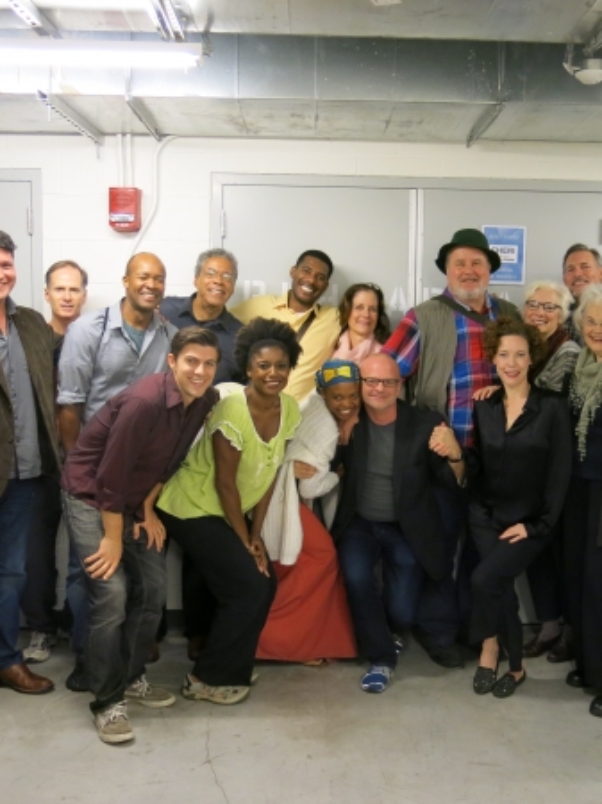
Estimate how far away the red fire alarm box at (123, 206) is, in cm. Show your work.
Opposite edges: (125, 186), (125, 232)
Real span ≈ 22.8 cm
Apparent span = 232 - 186 = 46 px
Focal length ≈ 870 px
Distance = focal length * real span / apparent span = 870 * 22.8 / 46 = 431.2 cm
